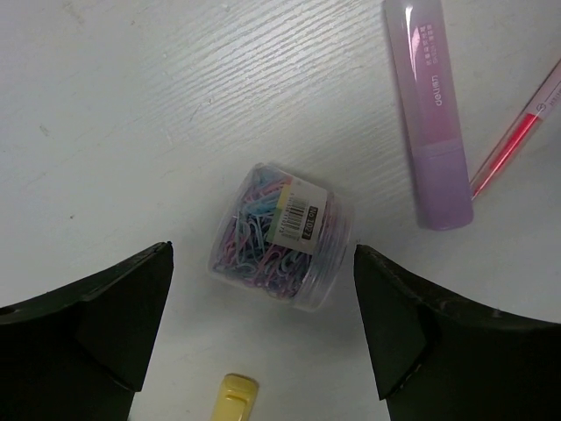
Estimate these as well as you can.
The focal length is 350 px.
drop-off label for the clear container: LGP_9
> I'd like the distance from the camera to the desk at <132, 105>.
18.5 centimetres
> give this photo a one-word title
stationery
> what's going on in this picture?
a gripper's two dark fingers are open around a clear container on a pale surface, with a few pens or markers lying nearby.
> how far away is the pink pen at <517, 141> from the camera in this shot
17.1 centimetres
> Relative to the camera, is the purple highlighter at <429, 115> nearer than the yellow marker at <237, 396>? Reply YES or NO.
YES
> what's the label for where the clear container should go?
the clear container should go to LGP_9.
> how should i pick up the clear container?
grip it gently by its sides and keep it level so nothing spills if the lid comes loose.
